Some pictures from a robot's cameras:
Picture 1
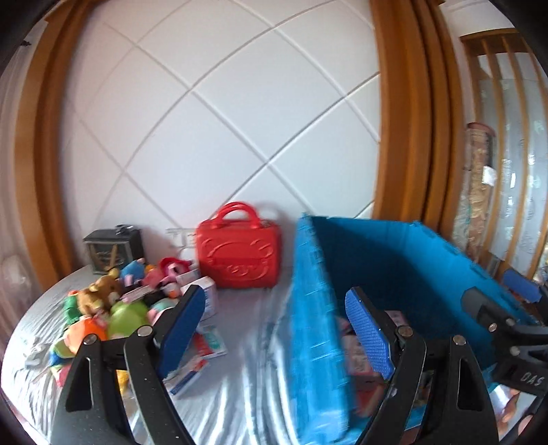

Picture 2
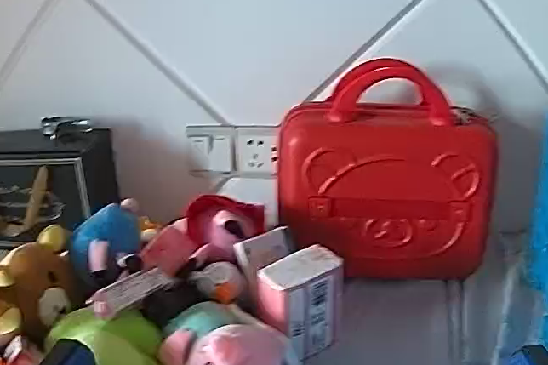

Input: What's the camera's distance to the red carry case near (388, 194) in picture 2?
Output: 669 millimetres
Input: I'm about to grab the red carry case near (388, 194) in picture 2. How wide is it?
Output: 295 millimetres
